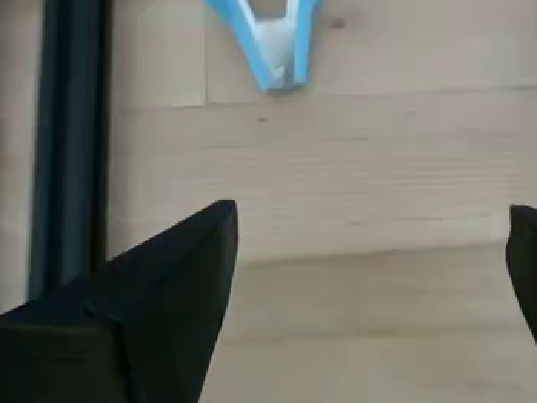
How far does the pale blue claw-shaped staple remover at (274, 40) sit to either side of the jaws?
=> Left by 2.9 centimetres.
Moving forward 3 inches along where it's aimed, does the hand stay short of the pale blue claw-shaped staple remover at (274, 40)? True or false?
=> True.
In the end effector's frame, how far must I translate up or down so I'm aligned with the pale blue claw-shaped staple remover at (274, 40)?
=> Up by 2.5 centimetres.
